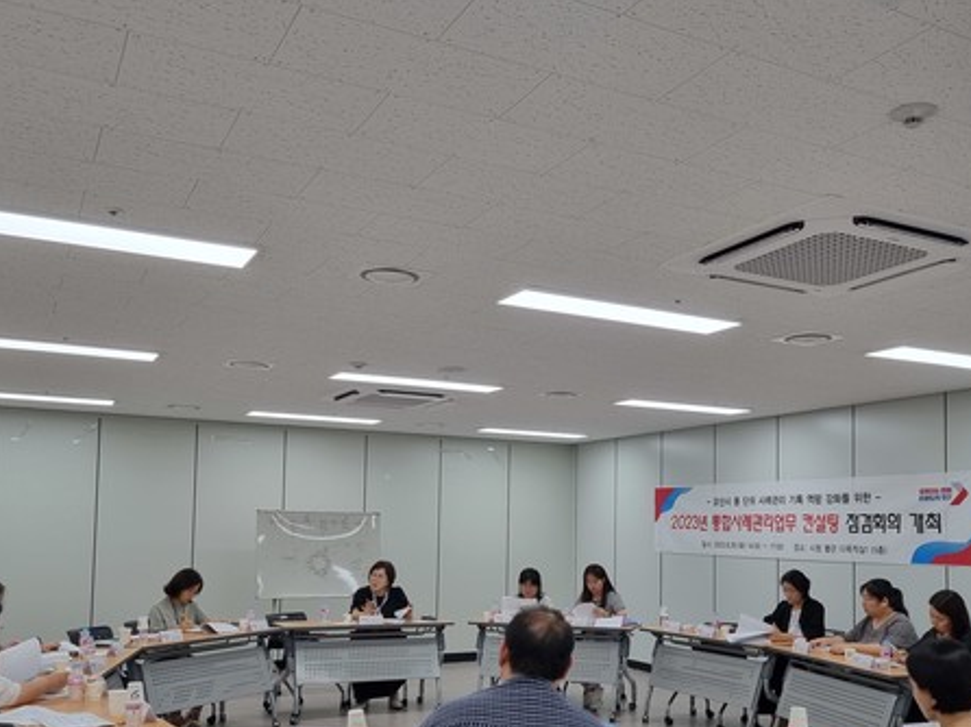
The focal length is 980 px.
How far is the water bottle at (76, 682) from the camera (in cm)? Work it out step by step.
Edges: (77, 659), (75, 700)
True span ≈ 17.8 cm
Span in the image = √((77 − 75)² + (700 − 659)²) = 41 px
Distance from the camera = focal length × true span ÷ span in the image = 980 × 17.8 ÷ 41 = 425.5 cm
